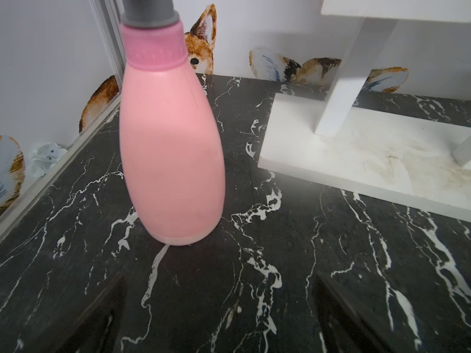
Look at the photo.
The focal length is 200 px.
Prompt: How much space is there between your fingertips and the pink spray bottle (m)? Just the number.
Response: 0.074

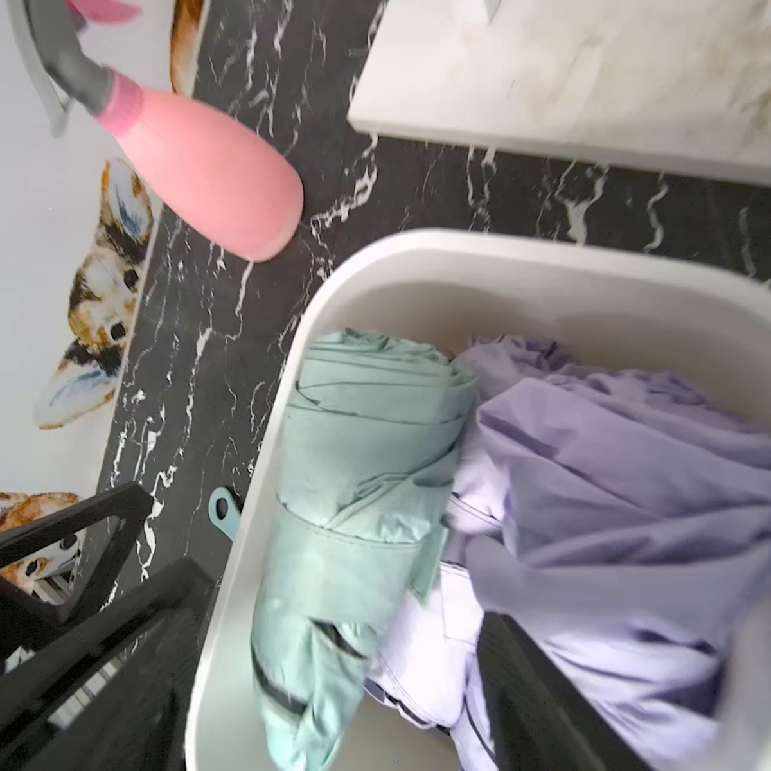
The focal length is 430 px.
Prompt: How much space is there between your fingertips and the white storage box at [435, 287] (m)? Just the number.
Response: 0.122

